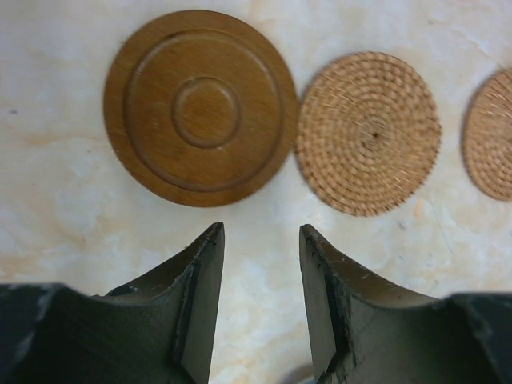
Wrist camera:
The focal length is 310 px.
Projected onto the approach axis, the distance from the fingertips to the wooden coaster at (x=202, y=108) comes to 7.2 centimetres.
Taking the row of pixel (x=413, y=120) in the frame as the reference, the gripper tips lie below it.
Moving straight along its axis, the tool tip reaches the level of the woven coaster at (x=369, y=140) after 7.8 centimetres.
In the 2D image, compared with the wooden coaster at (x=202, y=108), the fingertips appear lower.
